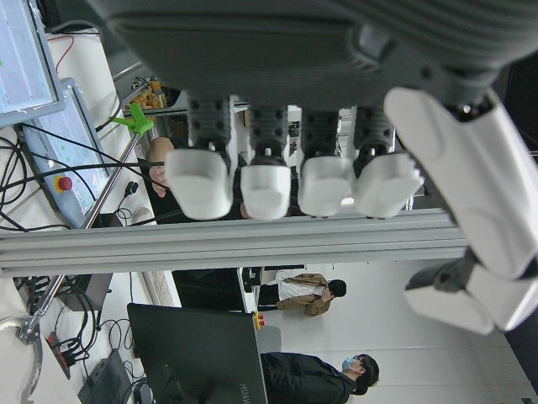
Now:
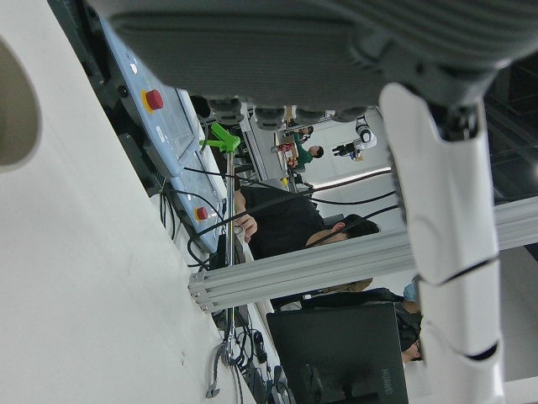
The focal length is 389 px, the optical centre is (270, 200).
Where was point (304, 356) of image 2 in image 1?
[164, 355]
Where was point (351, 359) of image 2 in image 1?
[210, 367]
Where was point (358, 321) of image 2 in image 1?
[218, 327]
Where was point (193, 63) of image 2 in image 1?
on the gripper
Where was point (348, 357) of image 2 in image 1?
[207, 364]
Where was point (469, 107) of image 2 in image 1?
on the gripper
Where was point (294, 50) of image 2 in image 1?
on the gripper
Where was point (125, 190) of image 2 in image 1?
out of view
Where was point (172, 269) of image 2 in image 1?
out of view
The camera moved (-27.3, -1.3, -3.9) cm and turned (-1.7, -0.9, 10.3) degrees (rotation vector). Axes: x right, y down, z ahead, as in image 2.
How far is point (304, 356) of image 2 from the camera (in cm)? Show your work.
Match in image 1: (164, 355)
Lens distortion: small
Without the rotation = (164, 355) rotated by (1.7, 0.9, -10.3) degrees = (200, 357)
Disparity in x = 200 - 304 = -104 px
Pixels from centre = 200 - 270 = -70 px
Depth = (focal length * move right - pixels from centre * move ahead) / disparity = (389 * (-27.3) - (-70) * (-3.9)) / (-104) = (-10619.7 - 273) / (-104) = -10892.7 / (-104) = 104.7 cm
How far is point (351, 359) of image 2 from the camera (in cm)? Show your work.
Match in image 1: (210, 367)
Lens distortion: small
Without the rotation = (210, 367) rotated by (1.7, 0.9, -10.3) degrees = (246, 361)
Disparity in x = 246 - 351 = -105 px
Pixels from centre = 246 - 270 = -24 px
Depth = (focal length * move right - pixels from centre * move ahead) / disparity = (389 * (-27.3) - (-24) * (-3.9)) / (-105) = (-10619.7 - 93.6) / (-105) = -10713.3 / (-105) = 102.0 cm
